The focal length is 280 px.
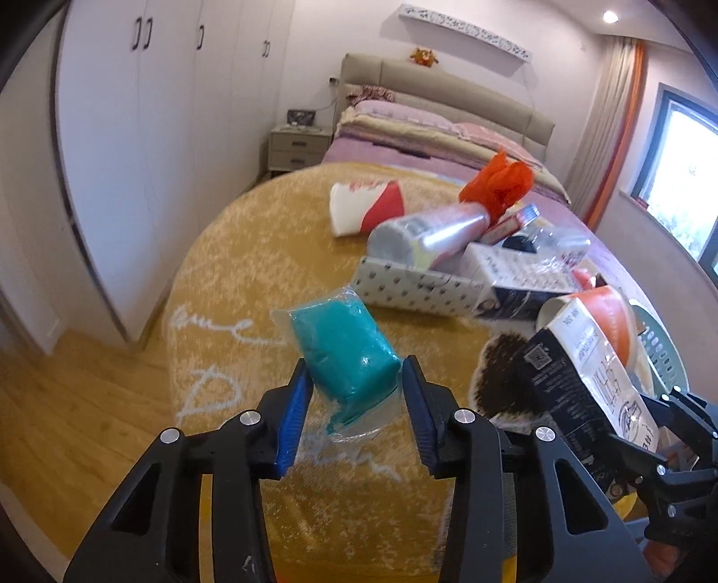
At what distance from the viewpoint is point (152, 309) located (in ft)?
3.021

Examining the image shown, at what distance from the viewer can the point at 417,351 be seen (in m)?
0.182

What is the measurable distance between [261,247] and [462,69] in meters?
2.485

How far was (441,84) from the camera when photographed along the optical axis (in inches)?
62.61

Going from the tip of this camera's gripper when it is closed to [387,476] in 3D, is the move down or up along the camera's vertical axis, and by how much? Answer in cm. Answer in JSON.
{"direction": "down", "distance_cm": 5.9}

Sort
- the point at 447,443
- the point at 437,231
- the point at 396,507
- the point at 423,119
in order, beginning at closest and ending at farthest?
the point at 447,443 < the point at 396,507 < the point at 437,231 < the point at 423,119

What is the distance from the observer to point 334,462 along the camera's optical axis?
12.3 centimetres

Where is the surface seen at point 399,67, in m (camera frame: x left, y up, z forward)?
(-0.307, 1.730, 1.532)

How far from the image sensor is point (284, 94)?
1820mm

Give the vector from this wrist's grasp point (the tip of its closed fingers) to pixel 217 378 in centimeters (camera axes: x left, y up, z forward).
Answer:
(8.3, -1.3, 1.2)

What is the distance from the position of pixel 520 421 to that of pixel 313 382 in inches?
5.67

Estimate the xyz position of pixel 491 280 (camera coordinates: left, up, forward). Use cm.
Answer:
(-10.1, 1.3, 19.5)

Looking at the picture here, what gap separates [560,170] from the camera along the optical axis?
2.020m

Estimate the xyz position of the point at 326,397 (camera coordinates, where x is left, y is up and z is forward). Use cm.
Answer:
(1.3, -4.1, 10.9)

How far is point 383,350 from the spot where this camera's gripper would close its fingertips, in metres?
0.026

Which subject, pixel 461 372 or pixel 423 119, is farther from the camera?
pixel 423 119

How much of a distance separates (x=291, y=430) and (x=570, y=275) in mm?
291

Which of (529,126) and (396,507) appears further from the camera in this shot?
(529,126)

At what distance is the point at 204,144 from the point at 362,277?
1.363 meters

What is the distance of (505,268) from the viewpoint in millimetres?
214

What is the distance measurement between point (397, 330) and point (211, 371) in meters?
0.127

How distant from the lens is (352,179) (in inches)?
13.82

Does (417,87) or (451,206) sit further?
(417,87)

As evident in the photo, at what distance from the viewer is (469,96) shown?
162.5 cm

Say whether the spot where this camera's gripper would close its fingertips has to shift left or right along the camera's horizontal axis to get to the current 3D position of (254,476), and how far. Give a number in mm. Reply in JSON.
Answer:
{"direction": "left", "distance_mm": 27}

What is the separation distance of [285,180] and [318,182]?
0.043 m

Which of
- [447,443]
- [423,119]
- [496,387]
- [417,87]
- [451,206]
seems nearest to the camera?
[447,443]
